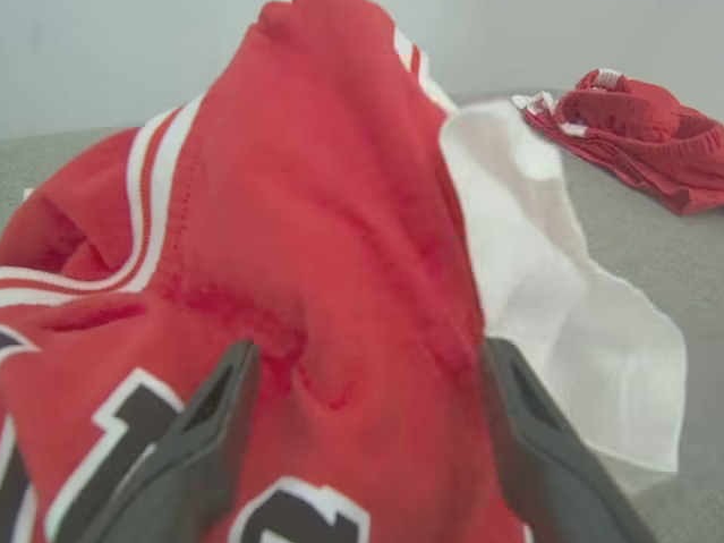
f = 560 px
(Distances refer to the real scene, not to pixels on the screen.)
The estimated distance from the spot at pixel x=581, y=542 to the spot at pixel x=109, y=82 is 48.2 cm.
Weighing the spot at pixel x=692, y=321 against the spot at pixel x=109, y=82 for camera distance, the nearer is the spot at pixel x=692, y=321.
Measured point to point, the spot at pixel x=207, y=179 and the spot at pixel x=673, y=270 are 26.7 cm apart.
